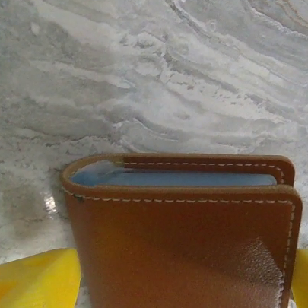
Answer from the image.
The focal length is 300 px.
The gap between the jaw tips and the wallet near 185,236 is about 1.3 centimetres.
